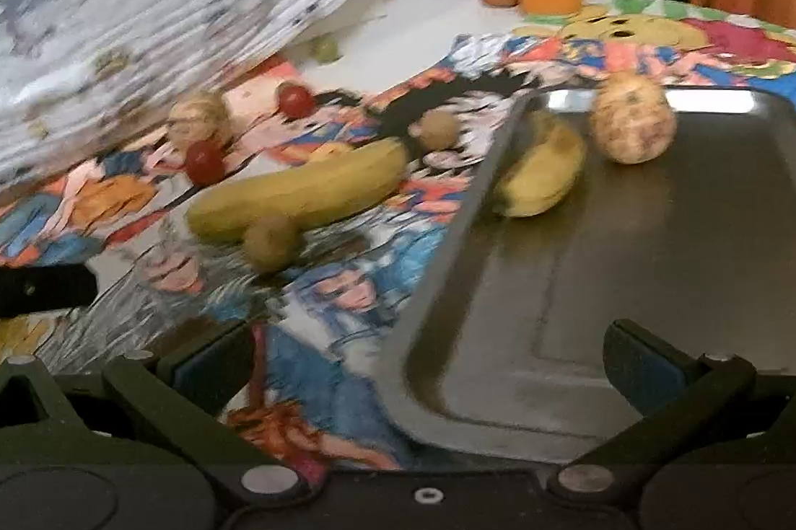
Input: Tell me the width of the small brown ball @ x=272, y=242 in the real world. A rough figure will do.
Output: Looks like 3cm.
Input: Between the metal tray @ x=729, y=245 and the small brown ball @ x=272, y=242, what's the distance? A rough figure will do.
Output: About 22cm apart.
Input: Tell me: the metal tray or the banana @ x=320, y=193, which is nearer the camera?
Output: The metal tray is the nearer one.
